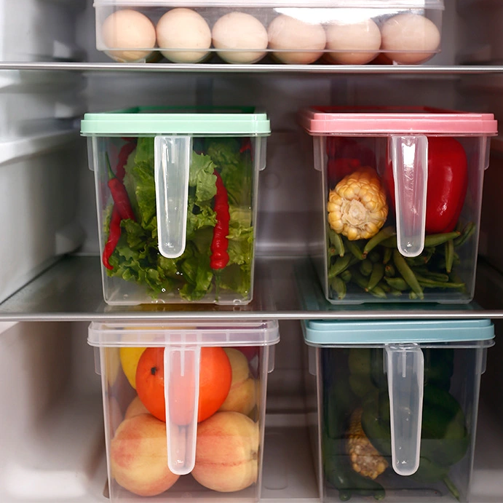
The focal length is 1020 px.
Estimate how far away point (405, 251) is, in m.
0.830
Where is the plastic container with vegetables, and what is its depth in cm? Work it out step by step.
Location: (399, 202)
Edge pixels: (398, 107), (399, 300)
Size in pixels = √((399 - 398)² + (300 - 107)²) = 193 px
Real size ≈ 16.0 cm
Distance from the camera = focal length · real size / size in pixels = 1020 · 16.0 / 193 = 84.6 cm
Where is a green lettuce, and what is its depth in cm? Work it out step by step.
Location: (198, 225)
Edge pixels: (153, 296), (230, 139)
Size in pixels = √((230 - 153)² + (296 - 139)²) = 175 px
Real size ≈ 14.5 cm
Distance from the camera = focal length · real size / size in pixels = 1020 · 14.5 / 175 = 84.5 cm
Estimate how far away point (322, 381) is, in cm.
85.2
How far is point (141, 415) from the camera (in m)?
0.850
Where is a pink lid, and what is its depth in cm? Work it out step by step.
Location: (394, 121)
Edge pixels: (300, 119), (496, 124)
Size in pixels = √((496 - 300)² + (124 - 119)²) = 196 px
Real size ≈ 15.9 cm
Distance from the camera = focal length · real size / size in pixels = 1020 · 15.9 / 196 = 82.7 cm
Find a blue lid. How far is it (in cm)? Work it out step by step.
Location: (397, 332)
Edge pixels: (304, 333), (492, 330)
Size in pixels = √((492 - 304)² + (333 - 330)²) = 188 px
Real size ≈ 15.5 cm
Distance from the camera = focal length · real size / size in pixels = 1020 · 15.5 / 188 = 84.1 cm
